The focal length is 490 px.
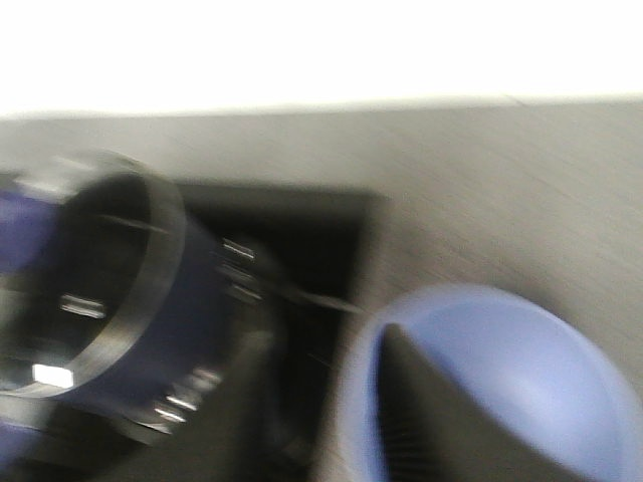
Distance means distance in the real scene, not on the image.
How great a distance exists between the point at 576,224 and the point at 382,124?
0.697 feet

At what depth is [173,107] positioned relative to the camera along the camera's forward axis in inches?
24.78

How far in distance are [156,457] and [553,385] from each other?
29.4 centimetres

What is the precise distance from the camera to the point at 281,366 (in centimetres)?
40.2

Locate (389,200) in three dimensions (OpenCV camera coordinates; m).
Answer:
(0.059, -0.028, 0.455)

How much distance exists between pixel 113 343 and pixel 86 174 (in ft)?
0.490

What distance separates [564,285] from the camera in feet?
1.180

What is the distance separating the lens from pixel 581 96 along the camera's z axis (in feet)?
1.430

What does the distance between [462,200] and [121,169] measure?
279 millimetres

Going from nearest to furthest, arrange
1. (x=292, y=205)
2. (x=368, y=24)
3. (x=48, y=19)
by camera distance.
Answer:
(x=368, y=24), (x=292, y=205), (x=48, y=19)

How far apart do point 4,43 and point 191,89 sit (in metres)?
0.237

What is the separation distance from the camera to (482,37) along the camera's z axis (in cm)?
42.3

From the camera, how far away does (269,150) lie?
0.551 metres

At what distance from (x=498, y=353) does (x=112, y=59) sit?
0.521m

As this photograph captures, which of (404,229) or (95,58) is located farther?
(95,58)

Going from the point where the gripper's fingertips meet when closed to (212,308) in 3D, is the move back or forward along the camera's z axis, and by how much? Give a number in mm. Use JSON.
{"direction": "forward", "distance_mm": 224}

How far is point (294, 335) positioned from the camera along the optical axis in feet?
1.352

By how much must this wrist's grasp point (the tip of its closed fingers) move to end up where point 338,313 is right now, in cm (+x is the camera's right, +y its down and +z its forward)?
(1.0, 3.7, 29.1)

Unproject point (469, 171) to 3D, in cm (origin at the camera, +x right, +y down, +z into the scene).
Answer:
(12.9, -5.3, 44.1)

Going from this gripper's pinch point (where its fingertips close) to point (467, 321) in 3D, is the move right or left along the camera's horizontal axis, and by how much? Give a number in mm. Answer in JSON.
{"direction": "right", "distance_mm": 89}

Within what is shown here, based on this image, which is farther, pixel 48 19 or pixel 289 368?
pixel 48 19

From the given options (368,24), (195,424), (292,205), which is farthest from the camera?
(292,205)

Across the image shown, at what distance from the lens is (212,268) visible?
1.148ft

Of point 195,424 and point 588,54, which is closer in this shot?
point 195,424

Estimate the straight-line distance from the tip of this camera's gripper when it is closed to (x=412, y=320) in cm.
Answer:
20.4

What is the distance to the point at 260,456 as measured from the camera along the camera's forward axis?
0.092m

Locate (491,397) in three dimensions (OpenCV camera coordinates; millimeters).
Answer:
(110, 110, 327)
